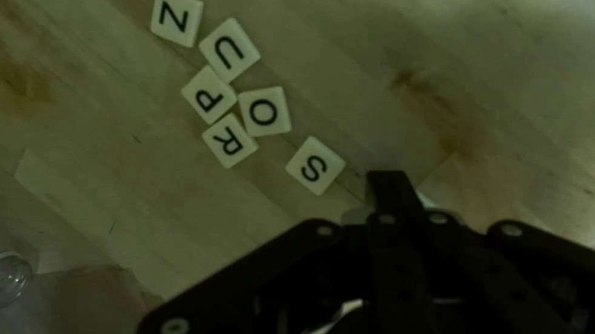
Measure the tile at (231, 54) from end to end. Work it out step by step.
True size ≈ 1.9 cm
Opposite edges: (214, 31), (244, 70)
Size in pixels = √((244 - 214)² + (70 - 31)²) = 49 px
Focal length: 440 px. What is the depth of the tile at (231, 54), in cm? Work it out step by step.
Depth = focal length · true size / size in pixels = 440 · 1.9 / 49 = 17.1 cm
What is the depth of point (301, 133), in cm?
17.9
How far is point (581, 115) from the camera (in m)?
0.15
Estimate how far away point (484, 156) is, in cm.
16.2
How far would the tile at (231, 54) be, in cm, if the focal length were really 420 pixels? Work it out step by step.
Depth = focal length · true size / size in pixels = 420 · 1.9 / 49 = 16.3 cm
